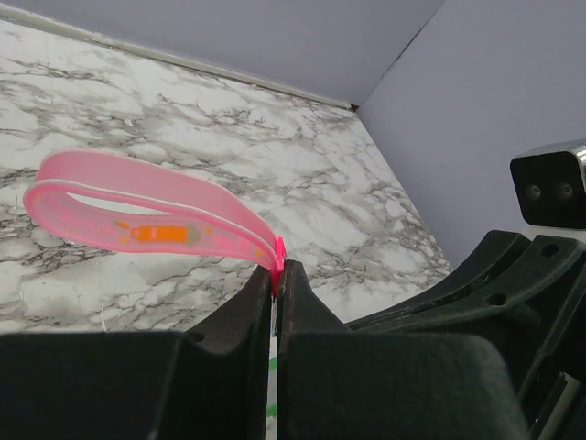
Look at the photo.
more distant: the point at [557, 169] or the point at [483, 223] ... The point at [483, 223]
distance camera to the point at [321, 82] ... 76.2 cm
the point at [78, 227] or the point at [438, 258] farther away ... The point at [438, 258]
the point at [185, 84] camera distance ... 54.3 cm
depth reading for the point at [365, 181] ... 66.5 cm
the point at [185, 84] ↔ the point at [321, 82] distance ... 32.6 cm
